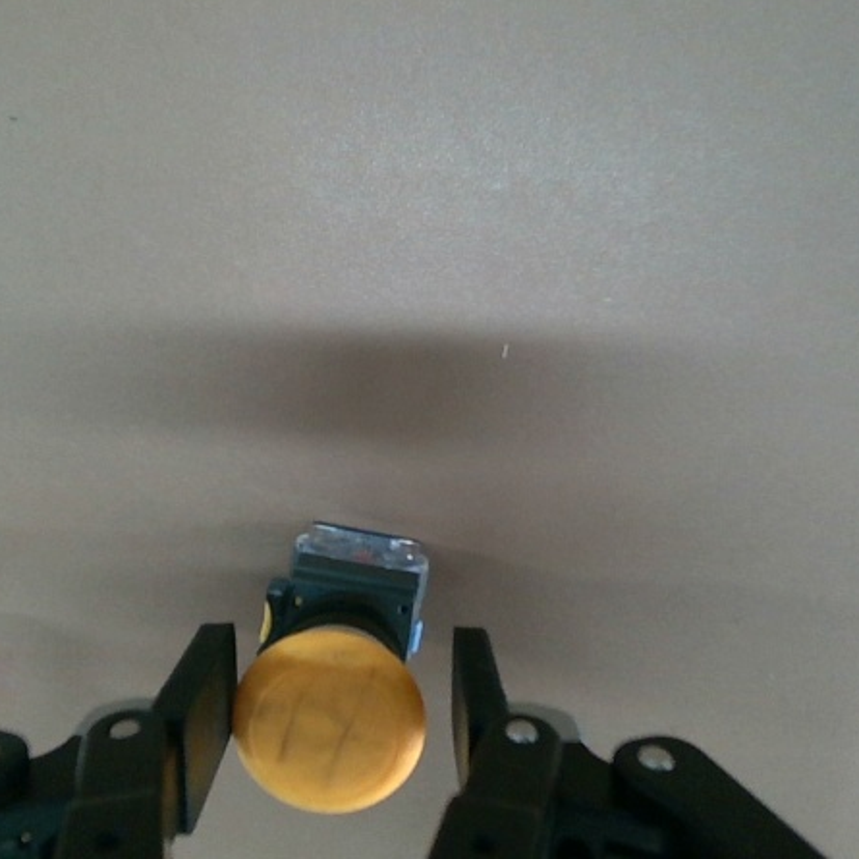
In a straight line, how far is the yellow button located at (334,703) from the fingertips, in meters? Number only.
0.027
